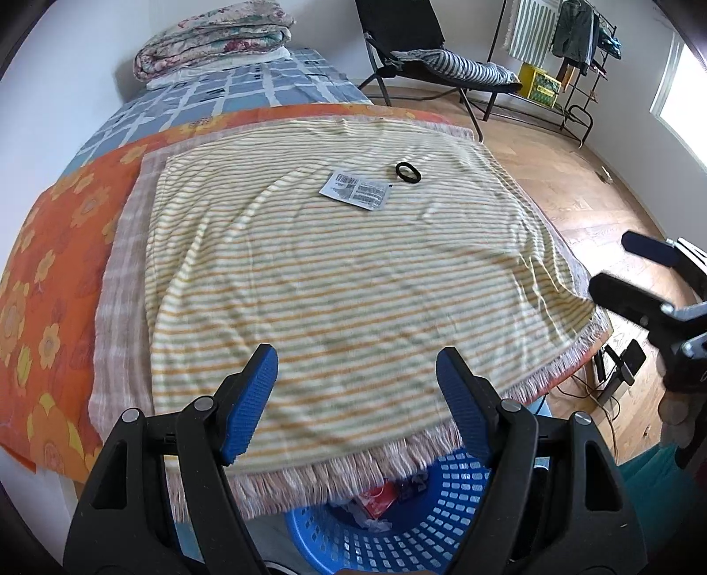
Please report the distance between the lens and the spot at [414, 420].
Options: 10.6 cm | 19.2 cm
19.2 cm
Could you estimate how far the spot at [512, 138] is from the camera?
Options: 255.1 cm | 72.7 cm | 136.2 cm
136.2 cm
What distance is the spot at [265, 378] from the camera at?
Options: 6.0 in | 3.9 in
3.9 in
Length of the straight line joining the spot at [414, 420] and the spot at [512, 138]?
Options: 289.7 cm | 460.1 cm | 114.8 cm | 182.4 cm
182.4 cm
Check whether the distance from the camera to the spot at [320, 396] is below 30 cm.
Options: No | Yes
Yes
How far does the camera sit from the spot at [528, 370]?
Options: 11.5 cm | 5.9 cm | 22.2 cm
22.2 cm
